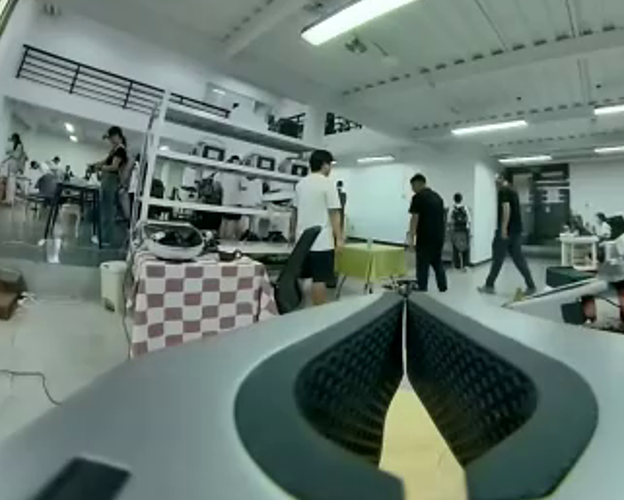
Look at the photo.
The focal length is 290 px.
### Please give distance of the point at <360, 265> from the point at <609, 82>. Use metres. Digits only.
4.14

### Find the depth of the point at <609, 82>. Use metres. Digits only.
2.06

### Need the closer of the point at <360, 265> and the point at <290, 304> to the camera.
point at <290, 304>

### What's the depth to the point at <428, 82> (metres)? Digits only.
3.06

